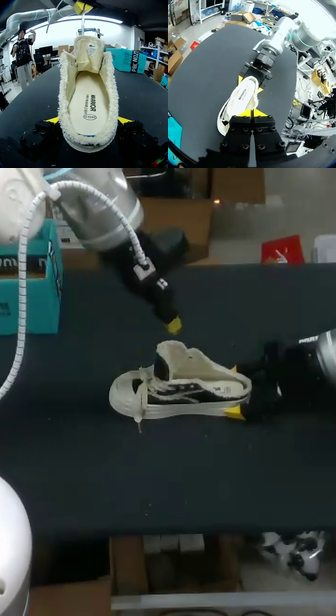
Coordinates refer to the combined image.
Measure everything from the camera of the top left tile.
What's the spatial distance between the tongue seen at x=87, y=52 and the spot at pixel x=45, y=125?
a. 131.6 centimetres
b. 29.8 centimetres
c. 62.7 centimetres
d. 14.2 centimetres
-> d
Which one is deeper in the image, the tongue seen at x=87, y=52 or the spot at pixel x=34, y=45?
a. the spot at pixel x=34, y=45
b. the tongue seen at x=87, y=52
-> a
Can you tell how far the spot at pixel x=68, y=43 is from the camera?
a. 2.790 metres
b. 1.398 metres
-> a
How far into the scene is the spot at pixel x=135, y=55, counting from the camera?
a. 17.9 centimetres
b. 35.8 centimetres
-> b
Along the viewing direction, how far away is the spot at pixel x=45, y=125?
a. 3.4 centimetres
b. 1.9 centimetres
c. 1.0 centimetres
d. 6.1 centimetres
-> d
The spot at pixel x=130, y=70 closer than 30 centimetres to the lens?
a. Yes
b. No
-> b
